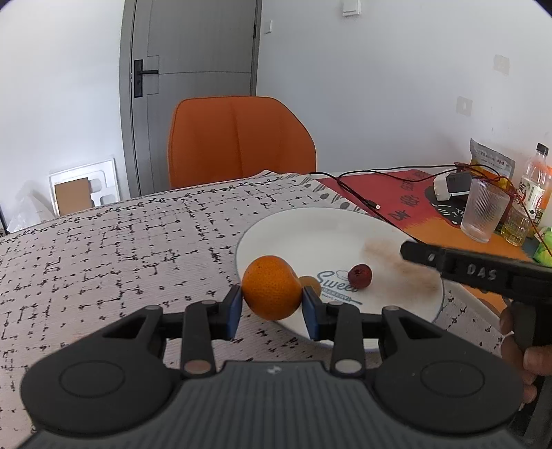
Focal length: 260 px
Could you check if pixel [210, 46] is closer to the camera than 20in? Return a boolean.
false
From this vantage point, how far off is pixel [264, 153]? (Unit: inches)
Approximately 30.5in.
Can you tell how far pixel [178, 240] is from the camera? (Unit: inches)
Around 11.7in.
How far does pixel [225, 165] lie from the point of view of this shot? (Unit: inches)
Roughly 27.7in.
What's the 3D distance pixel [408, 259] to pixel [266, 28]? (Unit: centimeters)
About 169.9cm.
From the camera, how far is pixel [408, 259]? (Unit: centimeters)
It's about 19.0cm away.
